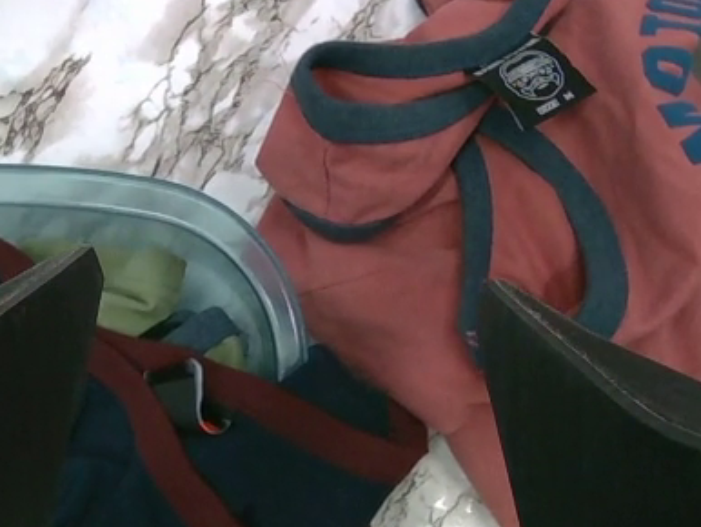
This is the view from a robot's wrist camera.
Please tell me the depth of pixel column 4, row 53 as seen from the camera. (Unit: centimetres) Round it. About 38 centimetres
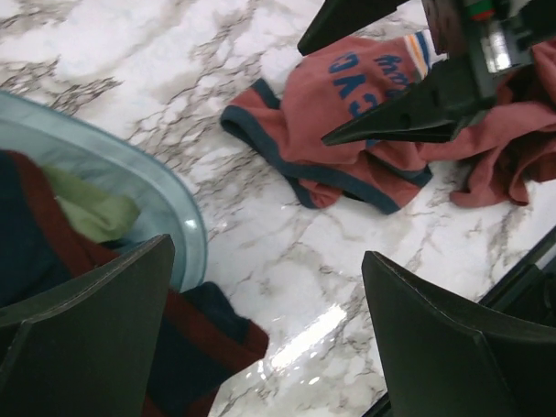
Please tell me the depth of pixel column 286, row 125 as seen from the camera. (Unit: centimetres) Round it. About 34 centimetres
